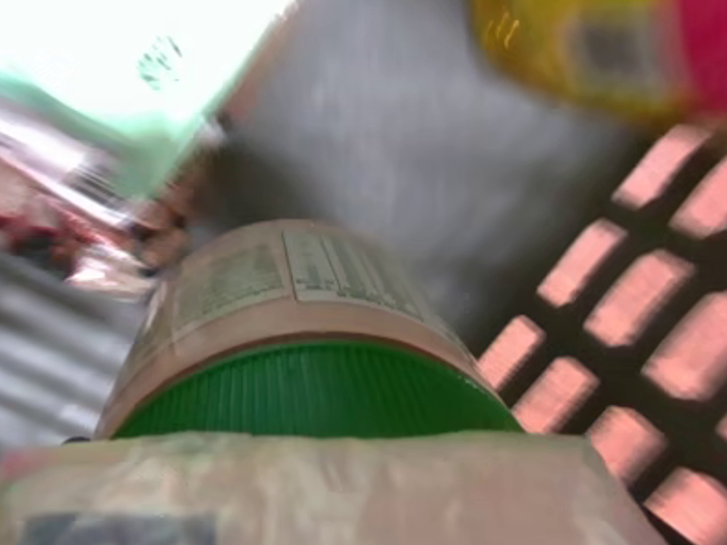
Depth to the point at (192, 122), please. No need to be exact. The point at (192, 122) sits about 11 centimeters away.
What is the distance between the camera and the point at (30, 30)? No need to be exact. The camera is 10 centimeters from the point at (30, 30).
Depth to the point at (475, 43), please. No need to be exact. I'd estimate 17 centimeters.
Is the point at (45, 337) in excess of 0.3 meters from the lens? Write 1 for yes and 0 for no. 0
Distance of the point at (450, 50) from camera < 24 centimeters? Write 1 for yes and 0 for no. 1
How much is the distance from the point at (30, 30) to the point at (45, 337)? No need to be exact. They're about 11 centimeters apart.
